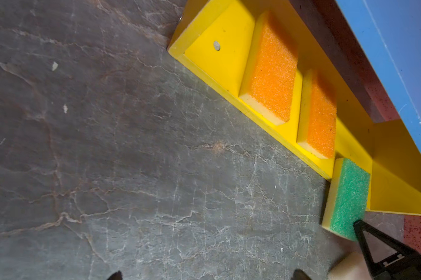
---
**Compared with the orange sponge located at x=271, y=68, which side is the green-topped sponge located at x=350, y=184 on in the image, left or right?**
Right

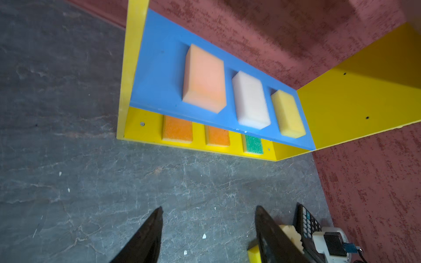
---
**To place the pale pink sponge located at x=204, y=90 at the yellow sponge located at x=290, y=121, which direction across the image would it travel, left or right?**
Right

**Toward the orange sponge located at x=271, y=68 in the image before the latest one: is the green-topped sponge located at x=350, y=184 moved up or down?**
Up

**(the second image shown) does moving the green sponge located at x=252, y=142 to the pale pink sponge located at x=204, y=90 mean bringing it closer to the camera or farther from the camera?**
Closer

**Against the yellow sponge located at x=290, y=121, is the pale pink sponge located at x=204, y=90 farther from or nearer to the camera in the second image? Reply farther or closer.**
Closer

